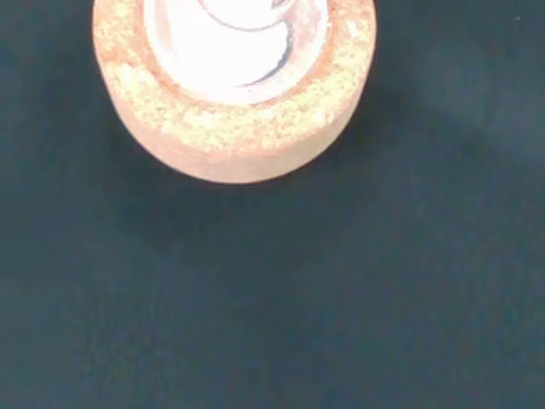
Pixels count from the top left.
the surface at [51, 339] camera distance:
29.2 centimeters
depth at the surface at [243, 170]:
29.2 centimeters
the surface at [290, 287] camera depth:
29.8 centimeters
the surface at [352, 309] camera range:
29.7 centimeters
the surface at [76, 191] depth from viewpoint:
30.1 centimeters
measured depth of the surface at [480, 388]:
29.4 centimeters
